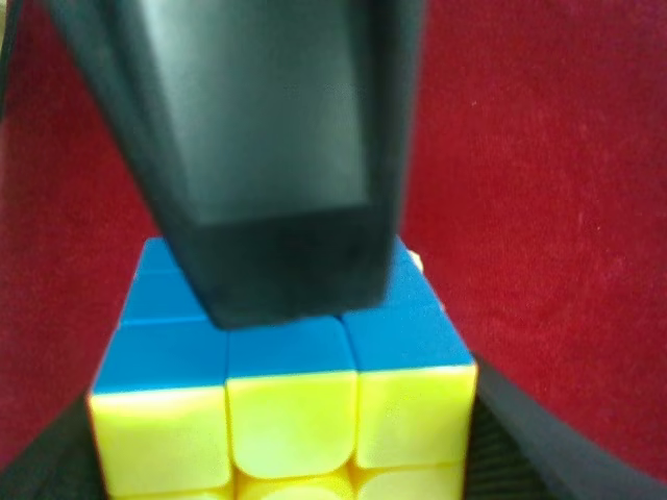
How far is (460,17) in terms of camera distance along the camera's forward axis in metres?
0.440

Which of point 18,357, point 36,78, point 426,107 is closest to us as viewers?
point 18,357

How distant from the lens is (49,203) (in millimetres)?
362

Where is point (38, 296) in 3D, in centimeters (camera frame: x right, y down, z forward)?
(-16.4, 1.8, 35.0)

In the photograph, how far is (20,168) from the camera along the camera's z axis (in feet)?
1.192

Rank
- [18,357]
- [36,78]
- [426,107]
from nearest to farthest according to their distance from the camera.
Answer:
1. [18,357]
2. [36,78]
3. [426,107]

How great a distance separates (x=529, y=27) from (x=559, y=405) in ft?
0.841

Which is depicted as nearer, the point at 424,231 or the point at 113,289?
the point at 113,289

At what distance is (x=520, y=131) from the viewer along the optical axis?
42.8 cm

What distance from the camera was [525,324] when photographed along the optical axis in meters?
0.399

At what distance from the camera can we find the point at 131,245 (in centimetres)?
36.5

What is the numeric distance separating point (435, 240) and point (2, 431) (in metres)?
0.263

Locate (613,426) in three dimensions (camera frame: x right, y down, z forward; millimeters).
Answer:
(167, 100, 395)

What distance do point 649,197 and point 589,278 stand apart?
0.075 meters

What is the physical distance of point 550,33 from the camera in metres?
0.449

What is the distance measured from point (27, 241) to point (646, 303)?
0.378 metres

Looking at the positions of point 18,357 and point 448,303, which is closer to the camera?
point 18,357

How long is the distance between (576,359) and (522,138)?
14.8 cm

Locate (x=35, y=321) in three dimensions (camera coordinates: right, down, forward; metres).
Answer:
(-0.163, 0.031, 0.347)

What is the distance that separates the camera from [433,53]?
0.430 metres

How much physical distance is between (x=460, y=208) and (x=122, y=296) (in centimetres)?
21.1

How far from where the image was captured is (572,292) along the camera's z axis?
1.345ft

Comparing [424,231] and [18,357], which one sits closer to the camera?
[18,357]
